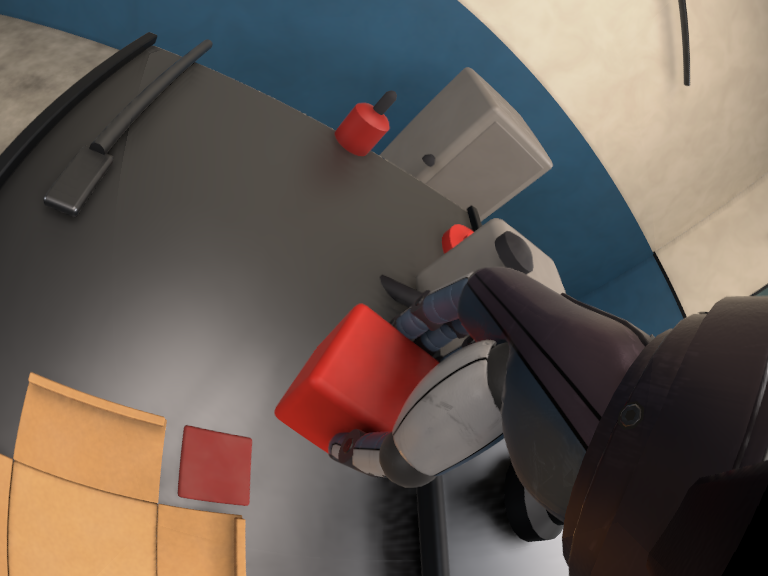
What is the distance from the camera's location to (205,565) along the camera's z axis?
233 mm

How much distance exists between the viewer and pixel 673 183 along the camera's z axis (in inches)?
103.45

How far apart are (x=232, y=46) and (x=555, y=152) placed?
98.34 inches

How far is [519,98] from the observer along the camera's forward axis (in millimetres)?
2058

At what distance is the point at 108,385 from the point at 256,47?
2.185 m

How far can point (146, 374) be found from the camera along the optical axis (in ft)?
1.008

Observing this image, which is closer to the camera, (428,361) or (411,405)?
(411,405)

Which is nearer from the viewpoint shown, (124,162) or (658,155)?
(124,162)

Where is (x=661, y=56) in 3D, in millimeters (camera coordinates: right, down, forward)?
(2097, -1749, 1593)

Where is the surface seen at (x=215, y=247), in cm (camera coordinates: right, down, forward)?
(-23.4, -5.6, 44.0)

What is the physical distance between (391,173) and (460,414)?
84.9cm

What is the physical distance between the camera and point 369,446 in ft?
0.331

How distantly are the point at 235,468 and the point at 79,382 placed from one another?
193mm

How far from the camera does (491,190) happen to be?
165.3 cm

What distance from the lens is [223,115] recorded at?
1.872 ft

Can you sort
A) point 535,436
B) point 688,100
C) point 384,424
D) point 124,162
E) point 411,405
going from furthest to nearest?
point 688,100 > point 124,162 > point 384,424 > point 411,405 > point 535,436

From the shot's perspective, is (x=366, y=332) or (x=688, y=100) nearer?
(x=366, y=332)

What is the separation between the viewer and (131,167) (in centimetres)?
39.6

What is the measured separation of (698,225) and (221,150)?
5.037 m

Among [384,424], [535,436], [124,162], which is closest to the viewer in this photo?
[535,436]

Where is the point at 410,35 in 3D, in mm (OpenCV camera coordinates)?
(160, -1527, 1707)

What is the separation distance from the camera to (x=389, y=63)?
1865mm

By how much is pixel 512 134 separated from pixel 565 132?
4.370 feet
